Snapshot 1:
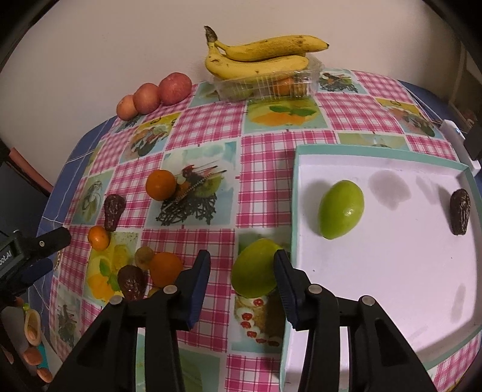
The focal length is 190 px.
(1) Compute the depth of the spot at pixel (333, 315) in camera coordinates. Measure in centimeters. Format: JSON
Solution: {"value_cm": 5.5}
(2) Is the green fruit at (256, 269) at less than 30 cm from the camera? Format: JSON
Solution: {"value": true}
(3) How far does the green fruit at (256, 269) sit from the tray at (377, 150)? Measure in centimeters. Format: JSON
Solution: {"value_cm": 17.4}
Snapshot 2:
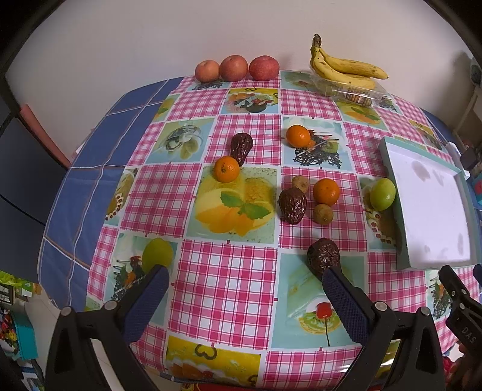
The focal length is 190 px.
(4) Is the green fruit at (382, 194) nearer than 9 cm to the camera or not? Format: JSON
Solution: {"value": false}
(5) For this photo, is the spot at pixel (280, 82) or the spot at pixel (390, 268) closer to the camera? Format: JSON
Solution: {"value": "spot at pixel (390, 268)"}
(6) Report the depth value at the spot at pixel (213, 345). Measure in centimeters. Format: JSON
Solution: {"value_cm": 16.9}
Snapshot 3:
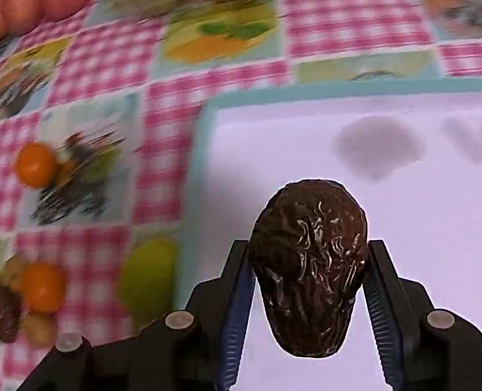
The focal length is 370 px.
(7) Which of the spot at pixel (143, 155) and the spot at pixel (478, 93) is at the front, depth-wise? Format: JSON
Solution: {"value": "spot at pixel (478, 93)"}
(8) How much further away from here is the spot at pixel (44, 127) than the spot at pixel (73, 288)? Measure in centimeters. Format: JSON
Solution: {"value_cm": 7.4}
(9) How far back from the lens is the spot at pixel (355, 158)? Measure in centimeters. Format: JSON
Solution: {"value_cm": 23.3}
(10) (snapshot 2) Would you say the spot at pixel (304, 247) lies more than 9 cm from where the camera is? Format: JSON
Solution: {"value": true}
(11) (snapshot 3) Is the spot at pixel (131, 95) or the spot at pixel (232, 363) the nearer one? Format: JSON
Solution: {"value": "spot at pixel (232, 363)"}
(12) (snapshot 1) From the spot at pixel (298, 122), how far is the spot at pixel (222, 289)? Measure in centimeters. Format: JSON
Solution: {"value_cm": 22.1}
